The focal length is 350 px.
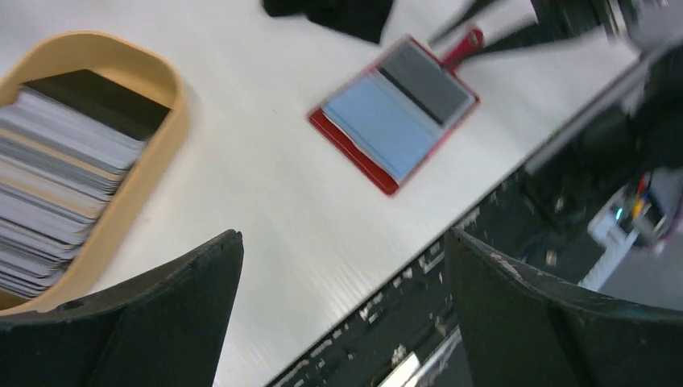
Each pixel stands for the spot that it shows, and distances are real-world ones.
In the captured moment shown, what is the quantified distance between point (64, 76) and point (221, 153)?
0.12 metres

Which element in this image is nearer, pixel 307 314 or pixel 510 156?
pixel 307 314

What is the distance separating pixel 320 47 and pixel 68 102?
213 millimetres

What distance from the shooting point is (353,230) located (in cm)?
28.6

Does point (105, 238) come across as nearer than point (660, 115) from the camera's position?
Yes

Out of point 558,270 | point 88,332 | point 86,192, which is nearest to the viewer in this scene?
point 88,332

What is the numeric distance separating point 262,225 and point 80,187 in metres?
0.12

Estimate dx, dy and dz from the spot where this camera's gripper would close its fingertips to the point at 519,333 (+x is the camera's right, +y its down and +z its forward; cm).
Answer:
(4.4, 1.5, -6.6)

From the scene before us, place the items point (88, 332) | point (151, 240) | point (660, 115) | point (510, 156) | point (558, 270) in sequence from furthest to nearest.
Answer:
point (510, 156) → point (558, 270) → point (660, 115) → point (151, 240) → point (88, 332)

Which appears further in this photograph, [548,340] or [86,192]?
[86,192]

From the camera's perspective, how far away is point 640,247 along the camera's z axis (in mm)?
349

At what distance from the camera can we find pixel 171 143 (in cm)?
25.3

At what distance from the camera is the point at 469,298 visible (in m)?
0.12

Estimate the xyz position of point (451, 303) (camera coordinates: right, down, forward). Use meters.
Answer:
(0.085, 0.089, 0.284)

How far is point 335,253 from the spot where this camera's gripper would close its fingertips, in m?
0.13

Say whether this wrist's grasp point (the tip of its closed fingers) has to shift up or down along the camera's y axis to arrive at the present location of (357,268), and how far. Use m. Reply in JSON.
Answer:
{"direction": "down", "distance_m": 0.040}

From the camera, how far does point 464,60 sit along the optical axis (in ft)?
1.22

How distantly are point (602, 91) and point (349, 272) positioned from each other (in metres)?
0.40

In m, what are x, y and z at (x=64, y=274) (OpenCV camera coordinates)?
(-0.156, 0.044, 0.191)

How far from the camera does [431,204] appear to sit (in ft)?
1.02

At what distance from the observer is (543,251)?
0.32 metres

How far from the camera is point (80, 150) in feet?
0.71

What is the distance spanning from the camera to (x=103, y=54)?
0.26m

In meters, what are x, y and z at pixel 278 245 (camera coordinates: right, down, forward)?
(-0.053, 0.039, 0.267)

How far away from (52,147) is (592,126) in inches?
17.65

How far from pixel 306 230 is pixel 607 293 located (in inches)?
11.25

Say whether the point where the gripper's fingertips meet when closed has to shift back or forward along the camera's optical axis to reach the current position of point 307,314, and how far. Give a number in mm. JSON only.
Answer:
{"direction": "forward", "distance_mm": 106}
